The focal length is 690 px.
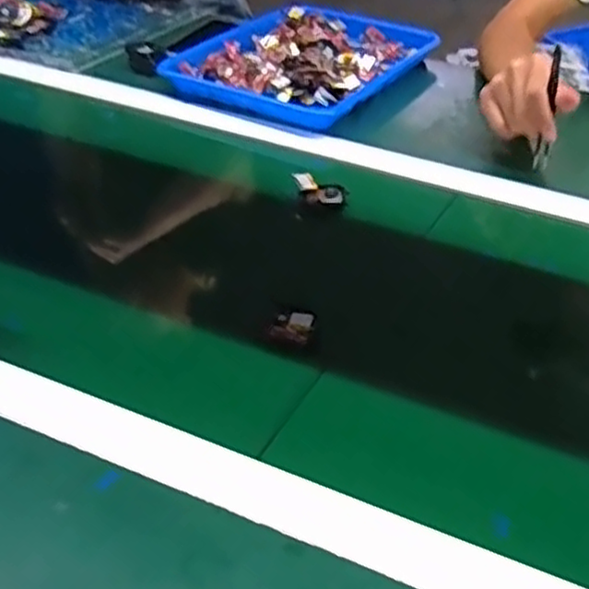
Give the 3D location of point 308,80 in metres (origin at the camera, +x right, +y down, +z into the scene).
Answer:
(0.021, -0.243, 0.865)

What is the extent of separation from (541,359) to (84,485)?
2.521 feet

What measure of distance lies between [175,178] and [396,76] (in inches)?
19.82

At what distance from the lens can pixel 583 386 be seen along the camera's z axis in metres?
1.00

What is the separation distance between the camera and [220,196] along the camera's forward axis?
1.31 meters

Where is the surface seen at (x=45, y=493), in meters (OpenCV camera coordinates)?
(-0.149, 0.122, 0.425)

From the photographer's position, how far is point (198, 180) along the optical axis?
1.28 m

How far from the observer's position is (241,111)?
85.0 centimetres

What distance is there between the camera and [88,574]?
381 millimetres

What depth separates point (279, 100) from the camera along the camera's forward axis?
33.03 inches

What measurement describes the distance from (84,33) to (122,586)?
0.83 m

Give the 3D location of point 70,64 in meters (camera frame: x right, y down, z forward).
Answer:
(-0.266, -0.270, 0.941)

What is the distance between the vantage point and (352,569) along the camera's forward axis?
377 mm

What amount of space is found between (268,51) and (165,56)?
0.411 ft

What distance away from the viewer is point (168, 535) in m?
0.40

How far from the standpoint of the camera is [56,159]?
3.903ft
